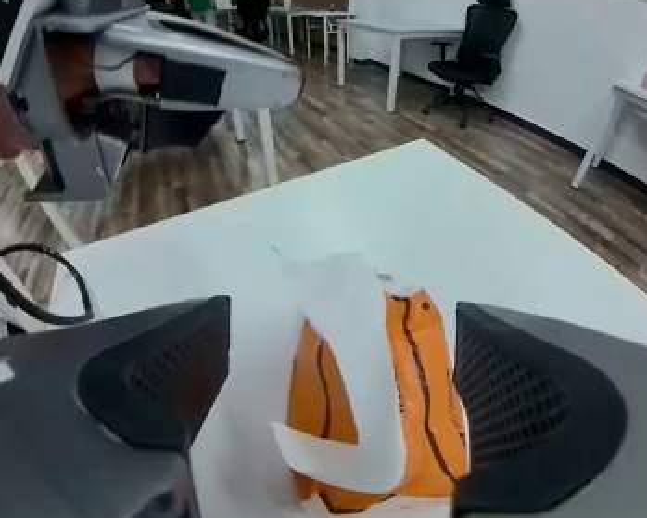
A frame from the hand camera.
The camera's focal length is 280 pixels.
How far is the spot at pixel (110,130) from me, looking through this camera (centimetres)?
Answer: The spot at pixel (110,130) sits about 12.6 centimetres away.
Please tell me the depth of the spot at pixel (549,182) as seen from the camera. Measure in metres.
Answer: Estimated at 1.403 metres.
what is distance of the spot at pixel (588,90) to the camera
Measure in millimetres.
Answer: It's roughly 1212 millimetres from the lens.
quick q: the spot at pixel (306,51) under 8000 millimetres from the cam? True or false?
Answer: True
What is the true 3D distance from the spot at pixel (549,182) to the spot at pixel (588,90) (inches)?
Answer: 31.4 inches
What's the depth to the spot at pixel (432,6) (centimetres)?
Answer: Roughly 182.2 centimetres.
